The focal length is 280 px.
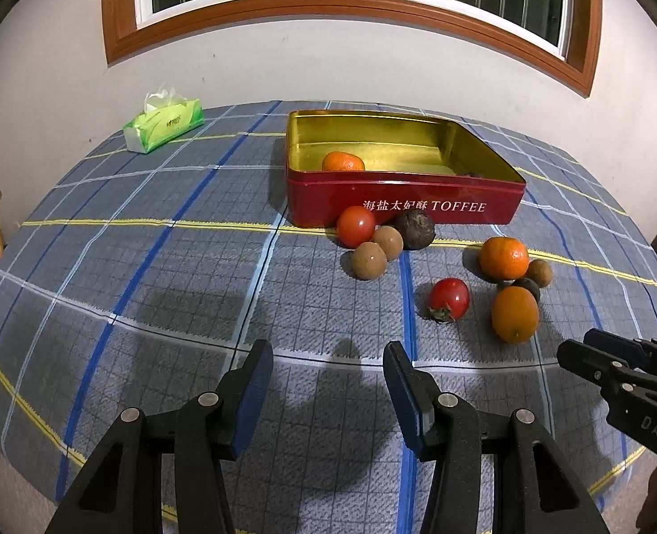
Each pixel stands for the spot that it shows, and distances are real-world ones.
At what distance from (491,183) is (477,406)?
0.609ft

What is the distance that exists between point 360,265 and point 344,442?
4.29 inches

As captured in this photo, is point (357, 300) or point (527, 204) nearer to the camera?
point (357, 300)

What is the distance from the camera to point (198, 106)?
1.312ft

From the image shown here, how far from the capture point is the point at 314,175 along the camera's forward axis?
0.633ft

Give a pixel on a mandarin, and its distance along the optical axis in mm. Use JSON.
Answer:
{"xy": [504, 259], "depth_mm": 171}

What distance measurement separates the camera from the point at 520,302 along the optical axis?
14.3 cm

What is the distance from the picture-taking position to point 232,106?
516 millimetres

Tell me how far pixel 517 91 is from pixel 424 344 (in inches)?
33.44

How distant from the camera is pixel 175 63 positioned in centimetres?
51.7

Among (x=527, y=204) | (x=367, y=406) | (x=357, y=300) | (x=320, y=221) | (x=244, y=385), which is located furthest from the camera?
(x=527, y=204)

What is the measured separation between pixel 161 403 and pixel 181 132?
1.487 feet

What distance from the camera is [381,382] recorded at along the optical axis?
0.14m

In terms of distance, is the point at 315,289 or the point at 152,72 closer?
the point at 315,289

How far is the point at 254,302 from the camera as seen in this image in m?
0.18

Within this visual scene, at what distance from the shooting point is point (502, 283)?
19.2 centimetres

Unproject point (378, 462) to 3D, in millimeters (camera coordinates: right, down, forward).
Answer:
(25, 98, 111)

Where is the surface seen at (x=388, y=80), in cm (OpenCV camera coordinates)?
(15.5, -48.8, 58.5)

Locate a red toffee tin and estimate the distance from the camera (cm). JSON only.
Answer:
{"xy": [406, 198], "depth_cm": 21.4}

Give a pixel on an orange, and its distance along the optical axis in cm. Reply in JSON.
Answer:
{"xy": [515, 314], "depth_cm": 14.0}

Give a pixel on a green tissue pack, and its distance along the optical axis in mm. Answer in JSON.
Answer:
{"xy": [165, 125], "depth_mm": 359}
